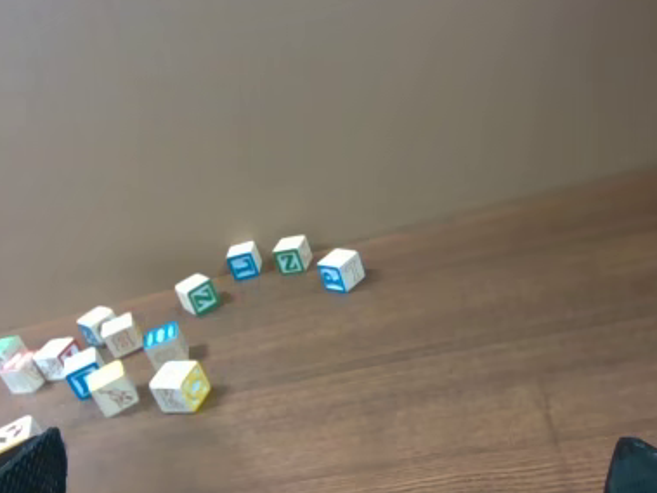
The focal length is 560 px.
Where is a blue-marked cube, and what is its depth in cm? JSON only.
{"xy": [165, 342], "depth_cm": 49.1}
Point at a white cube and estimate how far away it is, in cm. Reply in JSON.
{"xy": [338, 266], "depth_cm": 52.7}
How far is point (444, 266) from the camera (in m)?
0.53
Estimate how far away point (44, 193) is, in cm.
63.1
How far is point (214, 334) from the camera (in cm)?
54.0
